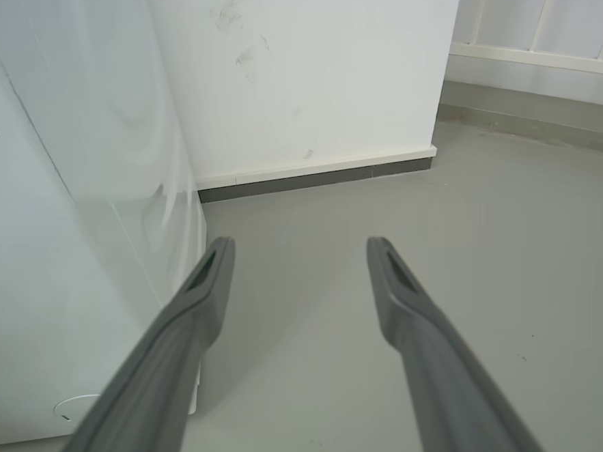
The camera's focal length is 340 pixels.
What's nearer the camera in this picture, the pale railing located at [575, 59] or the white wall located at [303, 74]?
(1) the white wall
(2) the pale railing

(1)

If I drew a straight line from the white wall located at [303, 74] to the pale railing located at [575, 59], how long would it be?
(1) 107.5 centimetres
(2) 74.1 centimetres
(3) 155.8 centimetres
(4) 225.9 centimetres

(1)

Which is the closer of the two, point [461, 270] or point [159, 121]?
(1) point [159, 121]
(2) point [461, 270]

(1)

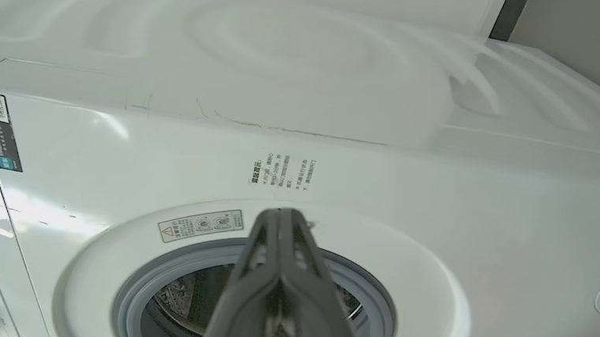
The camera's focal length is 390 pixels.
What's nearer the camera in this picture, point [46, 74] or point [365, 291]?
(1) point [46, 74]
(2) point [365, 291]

(1)

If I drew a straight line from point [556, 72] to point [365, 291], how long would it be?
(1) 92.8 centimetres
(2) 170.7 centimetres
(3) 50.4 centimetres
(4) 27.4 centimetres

(3)

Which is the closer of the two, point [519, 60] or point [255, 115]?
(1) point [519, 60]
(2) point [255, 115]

(2)

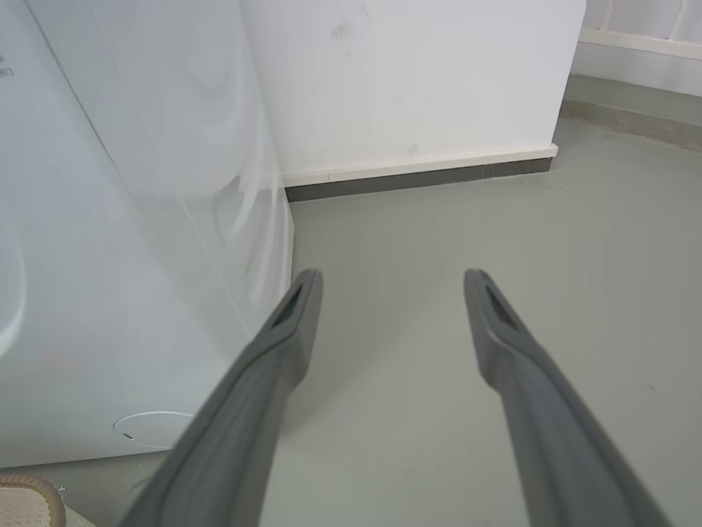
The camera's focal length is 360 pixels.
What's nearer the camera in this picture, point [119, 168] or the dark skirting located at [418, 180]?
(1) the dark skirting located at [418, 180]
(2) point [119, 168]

(2)

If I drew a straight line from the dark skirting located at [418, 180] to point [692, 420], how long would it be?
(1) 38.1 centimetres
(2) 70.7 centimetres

(2)

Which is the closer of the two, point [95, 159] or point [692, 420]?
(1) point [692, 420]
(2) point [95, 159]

(2)

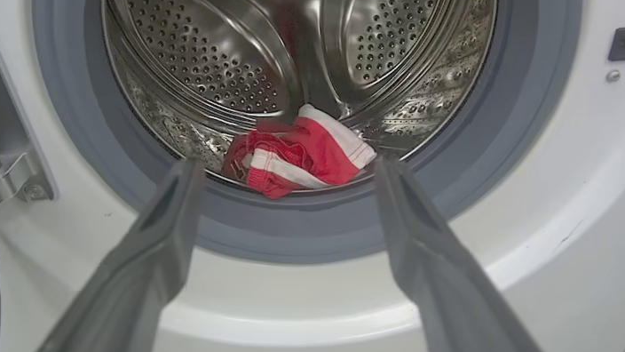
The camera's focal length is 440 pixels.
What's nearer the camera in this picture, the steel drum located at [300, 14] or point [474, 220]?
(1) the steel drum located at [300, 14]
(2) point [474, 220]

(2)

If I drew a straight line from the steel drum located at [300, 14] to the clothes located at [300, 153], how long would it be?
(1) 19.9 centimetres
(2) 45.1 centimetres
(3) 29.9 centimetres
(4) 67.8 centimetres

(3)

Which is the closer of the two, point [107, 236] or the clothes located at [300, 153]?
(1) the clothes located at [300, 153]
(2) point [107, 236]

(2)

